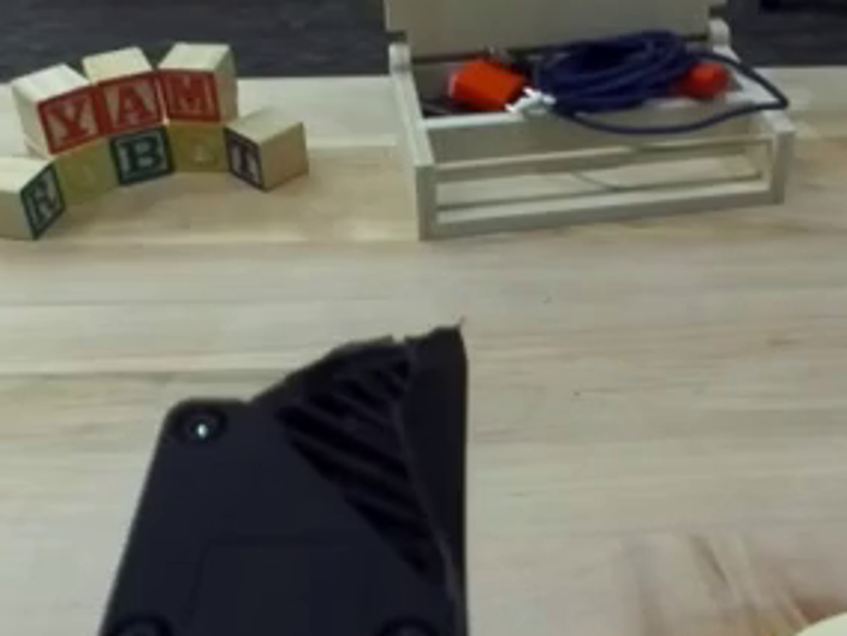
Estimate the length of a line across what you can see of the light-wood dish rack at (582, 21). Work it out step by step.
True span ≈ 17.6 cm
Opposite edges: (396, 40), (718, 8)
Span in pixels = √((718 − 396)² + (40 − 8)²) = 324 px
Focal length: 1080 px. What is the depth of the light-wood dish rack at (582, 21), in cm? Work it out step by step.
Depth = focal length × true span ÷ span in pixels = 1080 × 17.6 ÷ 324 = 58.7 cm
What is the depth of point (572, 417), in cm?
42.2
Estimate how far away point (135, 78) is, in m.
0.539
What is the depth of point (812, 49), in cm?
215.0
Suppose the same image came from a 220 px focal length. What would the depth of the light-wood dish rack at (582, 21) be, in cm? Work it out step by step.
Depth = focal length × true span ÷ span in pixels = 220 × 17.6 ÷ 324 = 12.0 cm
